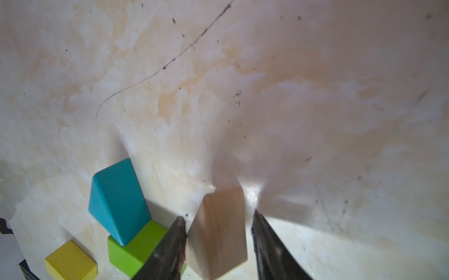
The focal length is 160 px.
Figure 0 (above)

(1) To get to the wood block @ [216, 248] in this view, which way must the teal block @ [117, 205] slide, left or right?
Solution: right
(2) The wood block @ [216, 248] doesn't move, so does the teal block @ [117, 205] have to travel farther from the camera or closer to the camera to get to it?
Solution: closer
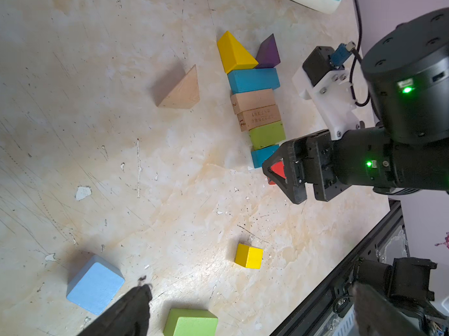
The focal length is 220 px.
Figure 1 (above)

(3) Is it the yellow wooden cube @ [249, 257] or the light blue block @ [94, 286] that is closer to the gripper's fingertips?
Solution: the light blue block
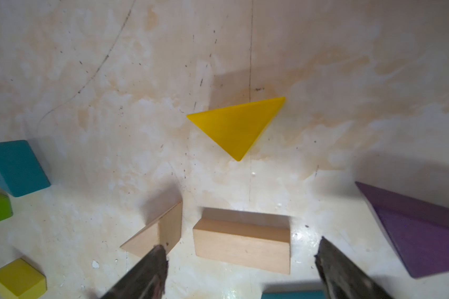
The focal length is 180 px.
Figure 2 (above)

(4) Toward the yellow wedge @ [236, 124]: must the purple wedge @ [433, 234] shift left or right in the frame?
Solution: left
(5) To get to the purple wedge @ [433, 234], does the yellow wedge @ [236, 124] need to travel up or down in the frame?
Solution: down
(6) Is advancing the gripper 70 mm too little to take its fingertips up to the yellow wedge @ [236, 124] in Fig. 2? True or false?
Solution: false
